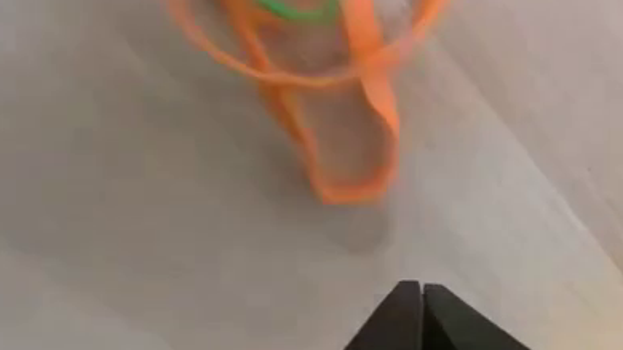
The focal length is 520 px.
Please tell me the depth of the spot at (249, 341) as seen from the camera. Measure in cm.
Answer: The camera is 13.3 cm from the spot at (249, 341).
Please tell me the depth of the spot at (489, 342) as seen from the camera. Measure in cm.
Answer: The camera is 7.3 cm from the spot at (489, 342).
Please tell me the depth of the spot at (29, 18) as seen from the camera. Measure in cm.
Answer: The camera is 10.1 cm from the spot at (29, 18).
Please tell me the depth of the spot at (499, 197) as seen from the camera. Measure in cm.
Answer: The camera is 12.4 cm from the spot at (499, 197).
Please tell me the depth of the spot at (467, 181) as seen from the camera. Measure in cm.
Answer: The camera is 12.1 cm from the spot at (467, 181).
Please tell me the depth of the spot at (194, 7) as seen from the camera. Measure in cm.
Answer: The camera is 10.2 cm from the spot at (194, 7).
